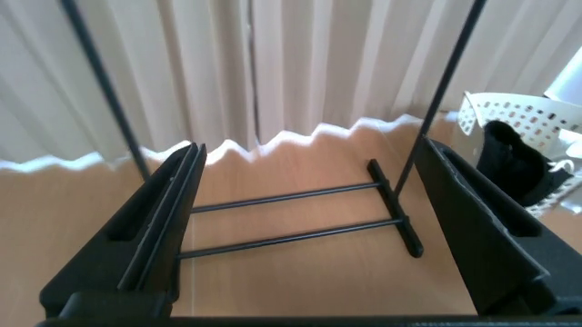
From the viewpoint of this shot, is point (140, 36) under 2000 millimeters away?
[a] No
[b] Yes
[b]
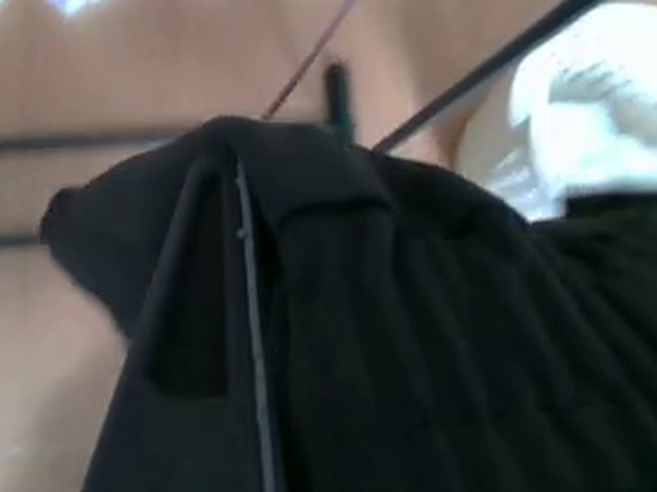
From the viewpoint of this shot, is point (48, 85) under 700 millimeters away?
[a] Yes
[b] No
[b]
